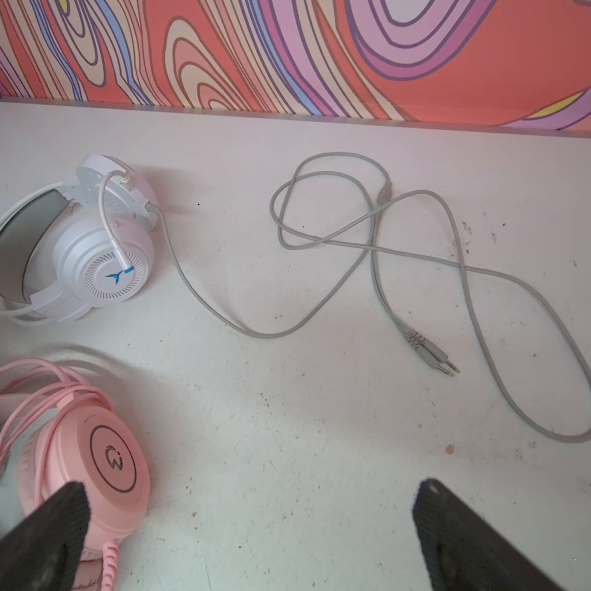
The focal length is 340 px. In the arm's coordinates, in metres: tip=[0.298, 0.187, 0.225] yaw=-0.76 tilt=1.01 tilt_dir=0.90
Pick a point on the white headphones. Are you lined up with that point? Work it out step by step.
White headphones: pixel (78, 253)
Going straight down, the gripper lands at: (285, 513)
Gap right in the image ≈ -0.174 m
Gap up in the image ≈ 0.195 m
Image right, in the arm's axes = (cos(yaw), sin(yaw)) = (cos(-0.76), sin(-0.76)) = (0.725, -0.689)
Image up, in the arm's axes = (-sin(yaw), cos(yaw)) = (0.689, 0.725)
Move = gap right × image right + gap up × image up = -0.174 × (0.725, -0.689) + 0.195 × (0.689, 0.725) = (0.008, 0.261) m
New position = tip + move = (0.298, 0.187) + (0.008, 0.261) = (0.306, 0.448) m
Distance to move = √(0.008² + 0.261²) = 0.261 m
Lined up (within 0.02 m)? 0.261 ≥ 0.02, so no
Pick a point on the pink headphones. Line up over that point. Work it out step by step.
Pink headphones: pixel (99, 459)
Going straight down, the gripper lands at: (285, 513)
Gap right in the image ≈ -0.129 m
Gap up in the image ≈ 0.032 m
Image right, in the arm's axes = (cos(yaw), sin(yaw)) = (cos(-0.76), sin(-0.76)) = (0.725, -0.689)
Image up, in the arm's axes = (-sin(yaw), cos(yaw)) = (0.689, 0.725)
Move = gap right × image right + gap up × image up = -0.129 × (0.725, -0.689) + 0.032 × (0.689, 0.725) = (-0.071, 0.112) m
New position = tip + move = (0.298, 0.187) + (-0.071, 0.112) = (0.227, 0.299) m
Distance to move = √((-0.071)² + 0.112²) = 0.133 m
Lined up to begin with (within 0.02 m)? 0.133 ≥ 0.02, so no
